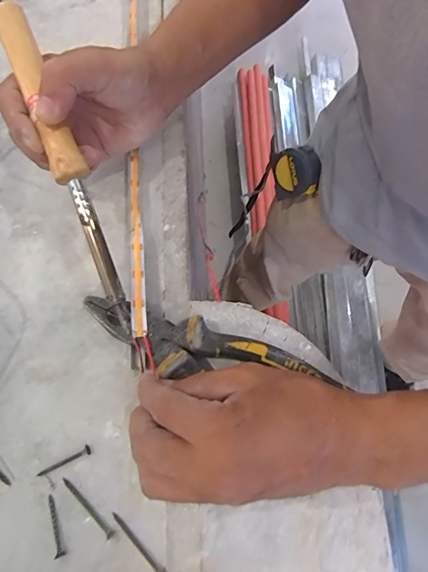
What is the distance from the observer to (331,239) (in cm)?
54.0

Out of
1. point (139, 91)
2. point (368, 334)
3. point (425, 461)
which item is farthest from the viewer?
point (368, 334)

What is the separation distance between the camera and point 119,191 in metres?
0.339

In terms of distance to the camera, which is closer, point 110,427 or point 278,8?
point 110,427

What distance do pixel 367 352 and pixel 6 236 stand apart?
0.918 meters

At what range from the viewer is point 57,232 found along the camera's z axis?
32.6 centimetres

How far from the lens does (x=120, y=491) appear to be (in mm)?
262

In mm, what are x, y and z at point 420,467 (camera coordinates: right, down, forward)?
(109, 95, 205)

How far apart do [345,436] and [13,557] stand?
0.217 meters

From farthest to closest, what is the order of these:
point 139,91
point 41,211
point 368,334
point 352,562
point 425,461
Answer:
point 368,334 → point 41,211 → point 139,91 → point 352,562 → point 425,461

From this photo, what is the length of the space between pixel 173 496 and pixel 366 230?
0.389 m

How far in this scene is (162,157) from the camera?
13.80 inches

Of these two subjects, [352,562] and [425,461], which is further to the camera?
[352,562]

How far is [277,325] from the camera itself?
11.68 inches

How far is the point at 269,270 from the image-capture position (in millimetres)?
710

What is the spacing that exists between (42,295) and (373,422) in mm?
245

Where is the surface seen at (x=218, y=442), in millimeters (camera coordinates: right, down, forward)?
(2, 75, 190)

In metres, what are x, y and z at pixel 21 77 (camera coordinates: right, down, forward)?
(-0.124, -0.134, 0.261)

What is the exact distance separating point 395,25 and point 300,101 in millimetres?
1253

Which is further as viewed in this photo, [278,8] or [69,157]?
[278,8]

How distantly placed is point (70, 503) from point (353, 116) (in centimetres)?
43.8

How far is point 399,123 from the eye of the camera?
283mm

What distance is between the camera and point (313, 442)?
0.653 ft
